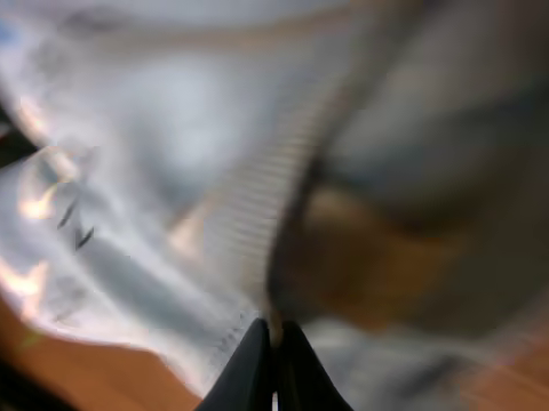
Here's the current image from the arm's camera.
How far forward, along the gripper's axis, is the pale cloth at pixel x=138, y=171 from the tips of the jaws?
8.4cm

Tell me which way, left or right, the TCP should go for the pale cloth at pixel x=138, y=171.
Left

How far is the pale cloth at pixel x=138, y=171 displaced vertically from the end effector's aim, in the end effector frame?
1.6cm up

